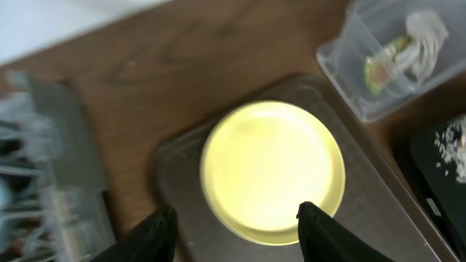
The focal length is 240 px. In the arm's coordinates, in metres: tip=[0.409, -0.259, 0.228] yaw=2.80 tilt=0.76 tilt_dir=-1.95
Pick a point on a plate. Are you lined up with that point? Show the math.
Plate: pixel (271, 171)
Spot straight below the gripper: (227, 208)
Gap right in the picture ≈ 0.058 m
Gap up in the picture ≈ 0.048 m
Picture right, in the arm's axes = (cos(yaw), sin(yaw)) = (cos(2.80), sin(2.80)) = (-0.942, 0.335)
Picture up, in the arm's axes = (-sin(yaw), cos(yaw)) = (-0.335, -0.942)
Move = gap right × picture right + gap up × picture up = 0.058 × (-0.942, 0.335) + 0.048 × (-0.335, -0.942) = (-0.071, -0.026) m
Target = tip + move = (0.409, -0.259) + (-0.071, -0.026) = (0.338, -0.285) m
Distance to move = √((-0.071)² + (-0.026)²) = 0.076 m
Lined up (within 0.02 m)? 0.076 ≥ 0.02, so no
